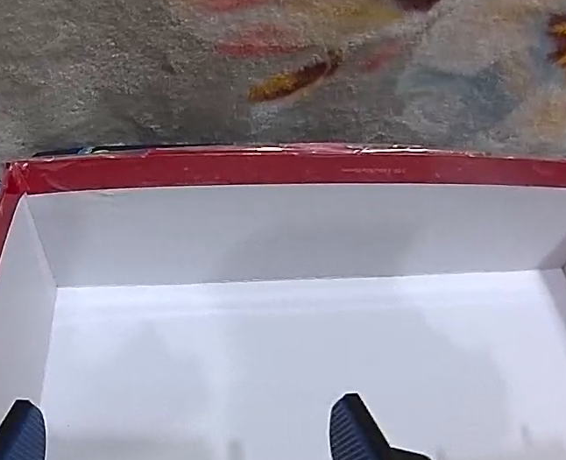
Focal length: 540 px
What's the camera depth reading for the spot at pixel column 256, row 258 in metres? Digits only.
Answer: 0.276
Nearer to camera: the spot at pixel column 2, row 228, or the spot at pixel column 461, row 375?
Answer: spot at pixel column 2, row 228
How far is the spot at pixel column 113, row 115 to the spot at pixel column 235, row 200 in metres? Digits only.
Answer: 0.114
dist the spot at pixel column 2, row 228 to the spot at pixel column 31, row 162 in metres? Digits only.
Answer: 0.032
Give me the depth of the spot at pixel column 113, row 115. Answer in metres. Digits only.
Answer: 0.306
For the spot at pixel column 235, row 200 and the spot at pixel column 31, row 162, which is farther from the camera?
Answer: spot at pixel column 235, row 200
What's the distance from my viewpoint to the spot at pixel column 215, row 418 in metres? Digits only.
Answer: 0.238
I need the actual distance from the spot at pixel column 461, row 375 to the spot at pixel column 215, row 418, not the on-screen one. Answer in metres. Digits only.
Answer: 0.130
